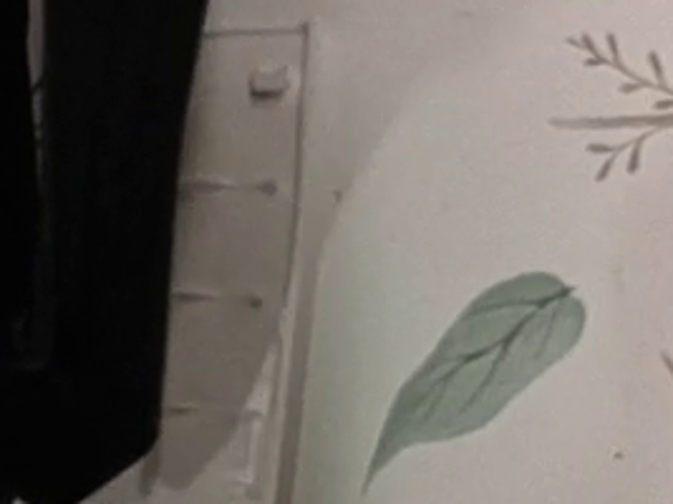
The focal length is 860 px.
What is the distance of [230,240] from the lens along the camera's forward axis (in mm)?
104

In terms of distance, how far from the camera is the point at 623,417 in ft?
0.299

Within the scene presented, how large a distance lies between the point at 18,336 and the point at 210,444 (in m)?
0.028

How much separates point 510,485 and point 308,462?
0.077 feet

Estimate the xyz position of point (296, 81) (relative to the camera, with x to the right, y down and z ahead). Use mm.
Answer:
(-5, -21, 106)

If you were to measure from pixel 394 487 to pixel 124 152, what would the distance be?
1.96 inches

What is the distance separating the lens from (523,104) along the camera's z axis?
99mm

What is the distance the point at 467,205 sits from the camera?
0.099 meters

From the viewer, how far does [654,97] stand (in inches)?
3.76

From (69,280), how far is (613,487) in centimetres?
6.2

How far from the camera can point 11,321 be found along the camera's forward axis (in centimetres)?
10.2

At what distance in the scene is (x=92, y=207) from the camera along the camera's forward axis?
0.230 feet

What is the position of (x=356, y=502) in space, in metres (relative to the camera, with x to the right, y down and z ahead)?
(0.003, 0.029, 0.096)

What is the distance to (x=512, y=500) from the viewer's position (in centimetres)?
9.2

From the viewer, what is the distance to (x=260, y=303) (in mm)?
102

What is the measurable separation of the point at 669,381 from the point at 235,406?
0.050 meters

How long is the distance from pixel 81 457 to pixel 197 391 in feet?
0.074

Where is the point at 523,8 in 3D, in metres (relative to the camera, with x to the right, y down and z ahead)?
(0.023, -0.029, 0.101)
